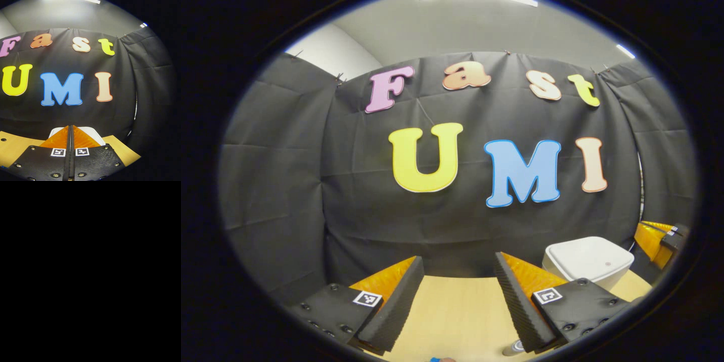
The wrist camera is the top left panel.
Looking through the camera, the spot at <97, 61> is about 74.0 cm away.
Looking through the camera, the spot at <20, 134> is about 41.6 cm away.
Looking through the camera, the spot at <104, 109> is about 72.8 cm away.
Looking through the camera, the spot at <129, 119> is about 81.1 cm away.
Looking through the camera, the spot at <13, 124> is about 40.1 cm away.
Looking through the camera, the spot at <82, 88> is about 66.6 cm away.
